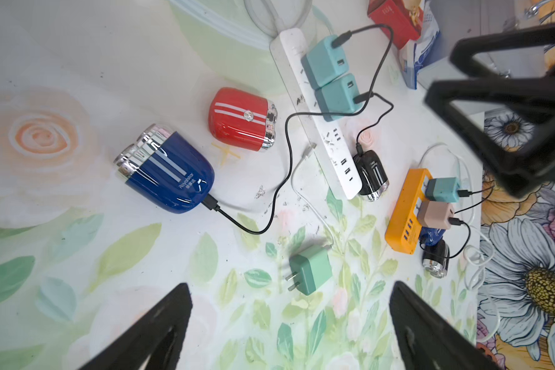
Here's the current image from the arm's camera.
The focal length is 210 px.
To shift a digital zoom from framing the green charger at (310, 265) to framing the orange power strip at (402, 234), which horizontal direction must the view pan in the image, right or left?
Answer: Right.
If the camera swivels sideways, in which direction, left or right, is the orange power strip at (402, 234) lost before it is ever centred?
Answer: Left.
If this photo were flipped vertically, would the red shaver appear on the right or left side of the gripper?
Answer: Left.
